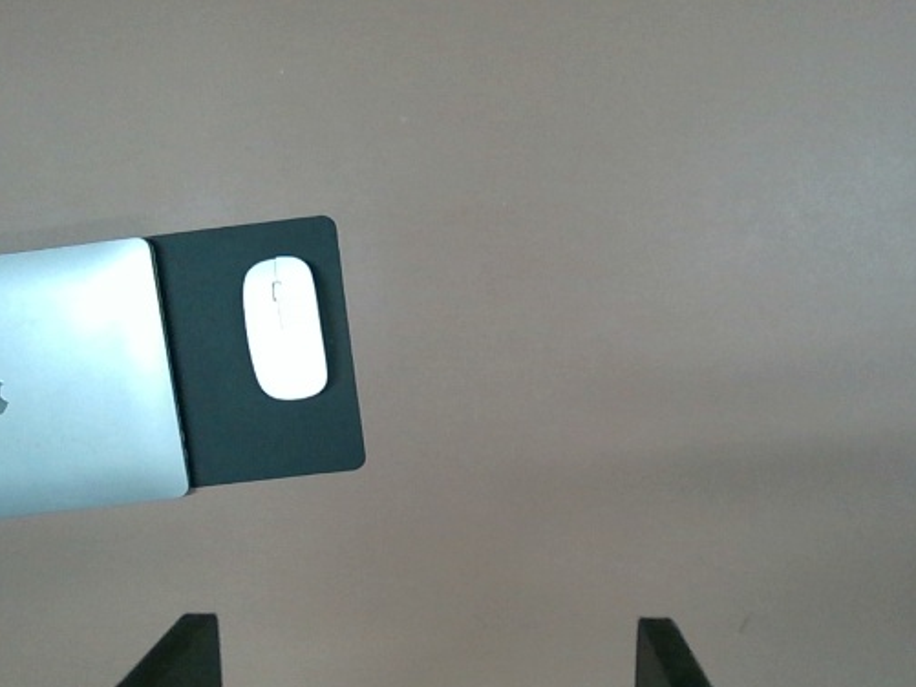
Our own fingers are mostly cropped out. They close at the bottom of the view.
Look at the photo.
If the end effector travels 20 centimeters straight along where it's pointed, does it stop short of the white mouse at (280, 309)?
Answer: yep
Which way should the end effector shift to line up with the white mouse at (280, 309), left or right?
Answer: left
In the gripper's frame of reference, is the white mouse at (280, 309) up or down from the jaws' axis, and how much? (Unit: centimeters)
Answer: up: 8.8 centimeters
